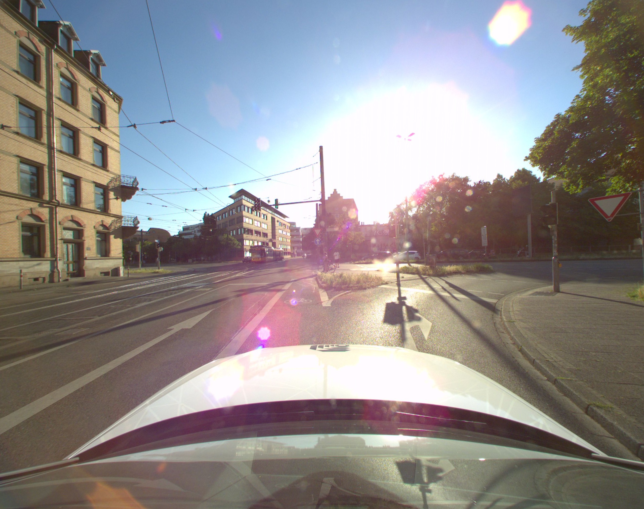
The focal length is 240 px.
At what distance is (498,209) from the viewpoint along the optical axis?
38145 millimetres

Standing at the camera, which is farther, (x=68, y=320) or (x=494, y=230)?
(x=494, y=230)

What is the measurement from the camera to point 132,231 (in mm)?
21389

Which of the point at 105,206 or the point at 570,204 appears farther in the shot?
the point at 570,204

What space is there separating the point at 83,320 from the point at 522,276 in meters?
18.2

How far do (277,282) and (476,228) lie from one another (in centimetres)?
3986

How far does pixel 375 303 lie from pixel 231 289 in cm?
631

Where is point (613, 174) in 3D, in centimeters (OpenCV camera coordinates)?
(963, -261, 810)

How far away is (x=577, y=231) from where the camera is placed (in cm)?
3384

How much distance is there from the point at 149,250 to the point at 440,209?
3430 inches

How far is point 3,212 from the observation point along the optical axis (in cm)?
1269

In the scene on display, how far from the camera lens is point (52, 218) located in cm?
1513

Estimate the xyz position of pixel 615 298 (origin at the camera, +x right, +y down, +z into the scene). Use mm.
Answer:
(7492, 1168, 6250)

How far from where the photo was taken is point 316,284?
1151 centimetres

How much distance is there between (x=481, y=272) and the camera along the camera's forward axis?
15.6 m

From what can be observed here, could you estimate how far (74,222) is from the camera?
1668cm

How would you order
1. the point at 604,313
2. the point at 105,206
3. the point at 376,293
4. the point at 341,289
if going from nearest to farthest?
the point at 604,313, the point at 376,293, the point at 341,289, the point at 105,206

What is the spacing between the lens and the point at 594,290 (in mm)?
7817

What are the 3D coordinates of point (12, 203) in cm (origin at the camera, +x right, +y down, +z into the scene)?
(-1705, -265, 1308)

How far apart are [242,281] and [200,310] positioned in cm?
683

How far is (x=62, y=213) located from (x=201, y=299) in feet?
51.6

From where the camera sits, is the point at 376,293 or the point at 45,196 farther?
the point at 45,196

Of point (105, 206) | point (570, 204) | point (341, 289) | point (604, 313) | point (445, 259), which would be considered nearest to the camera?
point (604, 313)
